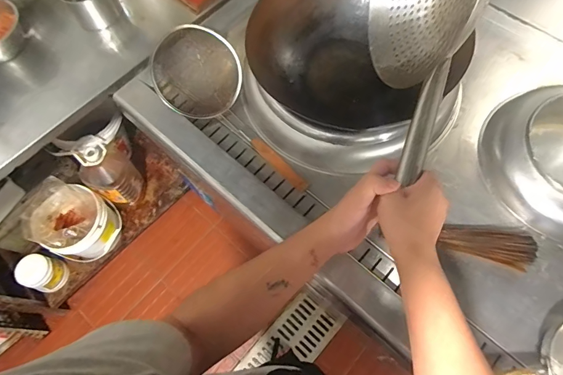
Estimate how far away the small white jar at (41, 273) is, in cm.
136.6
